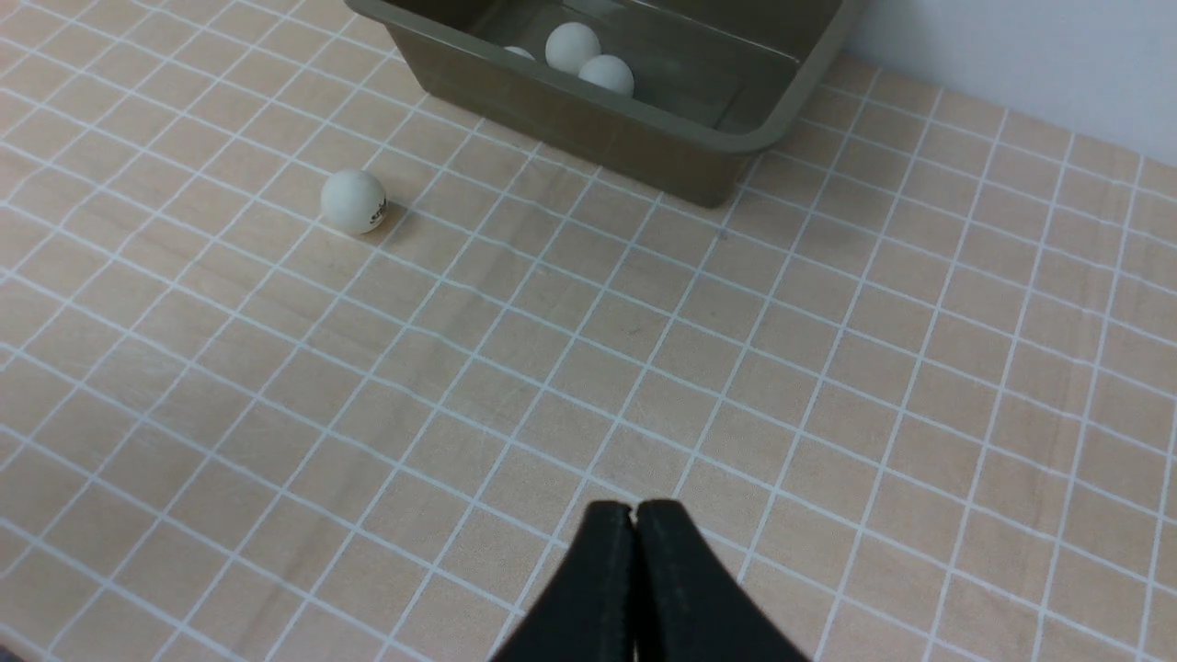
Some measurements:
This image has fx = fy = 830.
- Measured side to side, is the ball seen at column 353, row 200 larger than 10 centimeters? Return JSON.
- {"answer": false}
- Depth estimate for the ball seen at column 353, row 200, please. (Unit: cm) Return JSON.
- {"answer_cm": 51.7}
